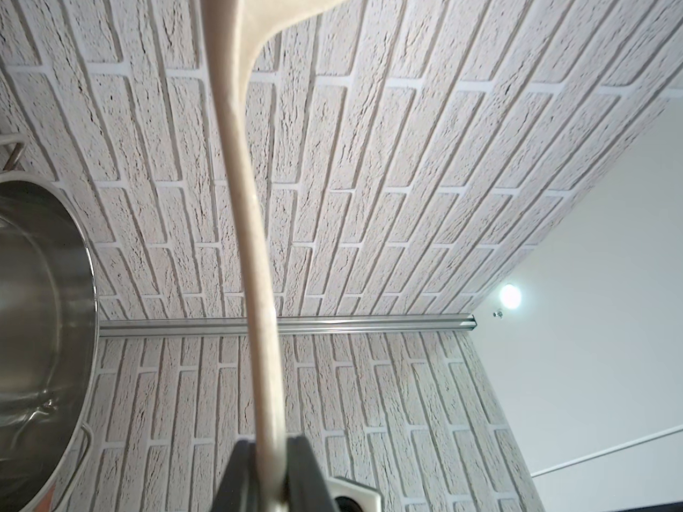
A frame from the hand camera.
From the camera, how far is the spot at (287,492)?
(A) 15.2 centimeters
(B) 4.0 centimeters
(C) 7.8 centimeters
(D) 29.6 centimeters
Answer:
(C)
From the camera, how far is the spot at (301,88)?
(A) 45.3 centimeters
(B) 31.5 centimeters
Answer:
(A)
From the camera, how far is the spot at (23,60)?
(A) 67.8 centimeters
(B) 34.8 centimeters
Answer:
(B)
